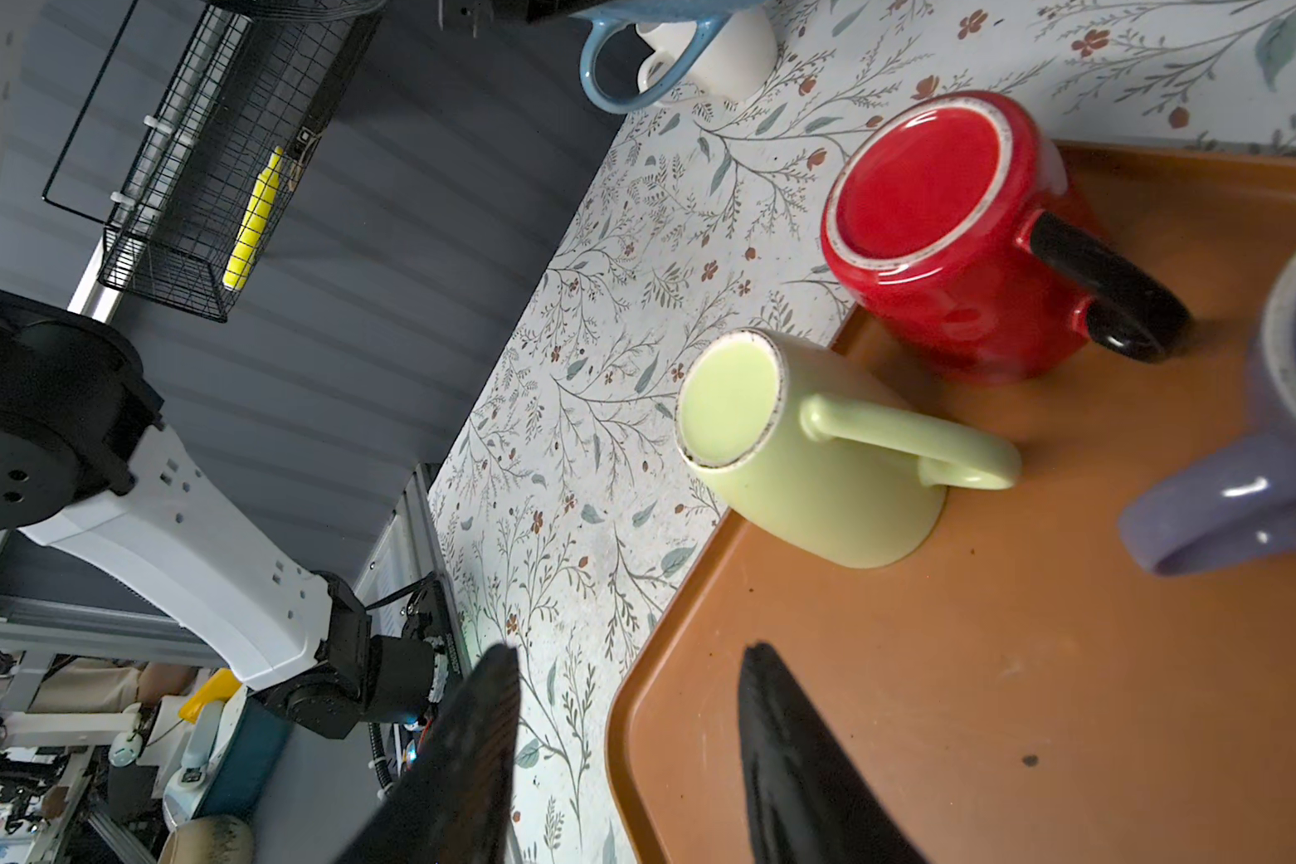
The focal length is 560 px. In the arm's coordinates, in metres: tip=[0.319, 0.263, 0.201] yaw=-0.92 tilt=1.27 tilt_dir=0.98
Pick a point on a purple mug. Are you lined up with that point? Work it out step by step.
Purple mug: pixel (1269, 502)
Spot straight below the gripper: (1007, 745)
Offset right in the image ≈ 0.092 m
Offset up in the image ≈ 0.034 m
Image right, in the arm's axes = (cos(yaw), sin(yaw)) = (cos(-0.92), sin(-0.92)) = (0.606, -0.796)
Image up, in the arm's axes = (-sin(yaw), cos(yaw)) = (0.796, 0.606)
Move = offset right · image right + offset up · image up = 0.092 · (0.606, -0.796) + 0.034 · (0.796, 0.606) = (0.083, -0.053) m
Target = tip + move = (0.319, 0.263) + (0.083, -0.053) = (0.402, 0.210) m
Distance to move = √(0.083² + (-0.053)²) = 0.098 m
Lined up (within 0.02 m)? 0.098 ≥ 0.02, so no
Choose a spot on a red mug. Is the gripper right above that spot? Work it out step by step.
Red mug: pixel (960, 232)
Spot straight below the gripper: (1007, 745)
Offset right in the image ≈ 0.065 m (measured parallel to the ground, though from here the point appears left of the landing spot)
Offset up in the image ≈ 0.127 m
Image right, in the arm's axes = (cos(yaw), sin(yaw)) = (cos(-0.92), sin(-0.92)) = (0.606, -0.796)
Image up, in the arm's axes = (-sin(yaw), cos(yaw)) = (0.796, 0.606)
Move = offset right · image right + offset up · image up = 0.065 · (0.606, -0.796) + 0.127 · (0.796, 0.606) = (0.140, 0.025) m
Target = tip + move = (0.319, 0.263) + (0.140, 0.025) = (0.459, 0.288) m
Distance to move = √(0.140² + 0.025²) = 0.142 m
Lined up (within 0.02 m)? 0.142 ≥ 0.02, so no
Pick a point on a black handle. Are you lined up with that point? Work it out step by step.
Black handle: pixel (1137, 319)
Spot straight below the gripper: (1007, 745)
Offset right in the image ≈ 0.093 m
Offset up in the image ≈ 0.099 m
Image right, in the arm's axes = (cos(yaw), sin(yaw)) = (cos(-0.92), sin(-0.92)) = (0.606, -0.796)
Image up, in the arm's axes = (-sin(yaw), cos(yaw)) = (0.796, 0.606)
Move = offset right · image right + offset up · image up = 0.093 · (0.606, -0.796) + 0.099 · (0.796, 0.606) = (0.135, -0.014) m
Target = tip + move = (0.319, 0.263) + (0.135, -0.014) = (0.454, 0.249) m
Distance to move = √(0.135² + (-0.014)²) = 0.136 m
Lined up (within 0.02 m)? 0.136 ≥ 0.02, so no
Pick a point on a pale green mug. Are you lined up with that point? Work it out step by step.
Pale green mug: pixel (800, 436)
Spot straight below the gripper: (1007, 745)
Offset right in the image ≈ -0.006 m
Offset up in the image ≈ 0.081 m
Image right, in the arm's axes = (cos(yaw), sin(yaw)) = (cos(-0.92), sin(-0.92)) = (0.606, -0.796)
Image up, in the arm's axes = (-sin(yaw), cos(yaw)) = (0.796, 0.606)
Move = offset right · image right + offset up · image up = -0.006 · (0.606, -0.796) + 0.081 · (0.796, 0.606) = (0.061, 0.054) m
Target = tip + move = (0.319, 0.263) + (0.061, 0.054) = (0.380, 0.317) m
Distance to move = √(0.061² + 0.054²) = 0.081 m
Lined up (within 0.02 m)? 0.081 ≥ 0.02, so no
